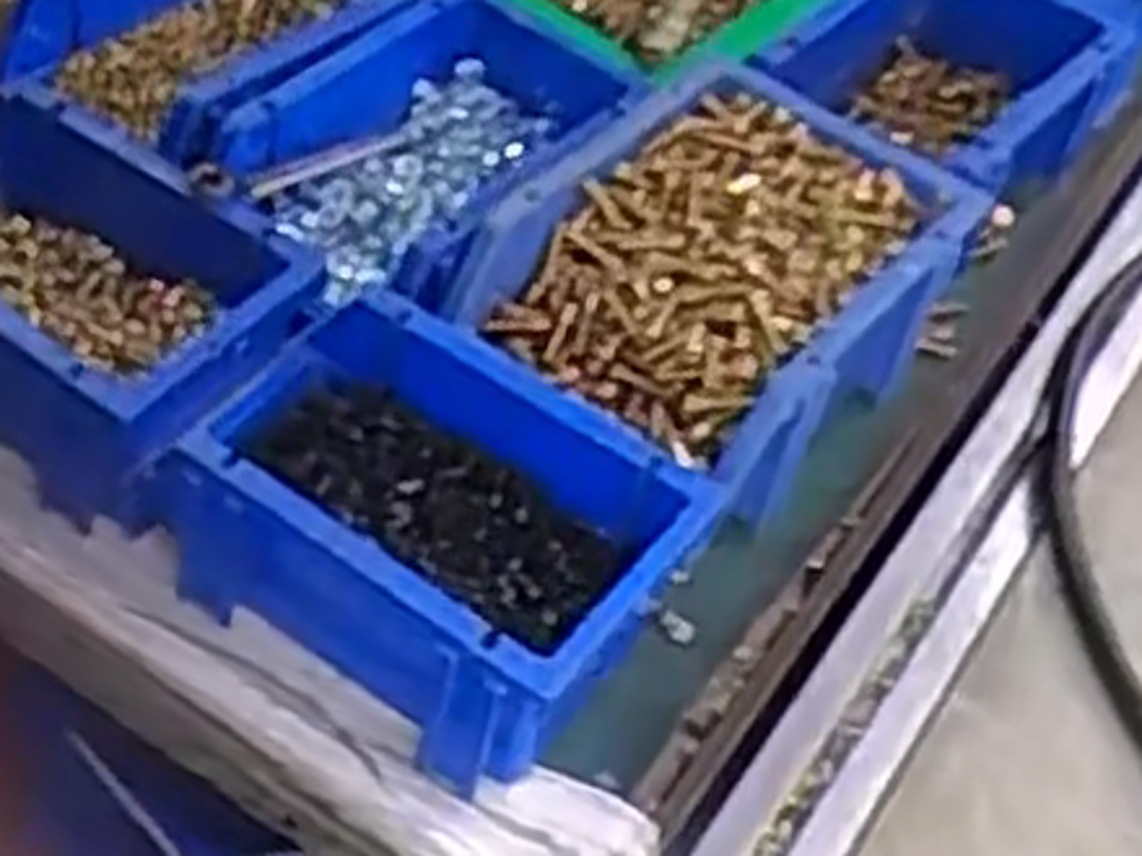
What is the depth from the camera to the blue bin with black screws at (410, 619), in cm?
56.3
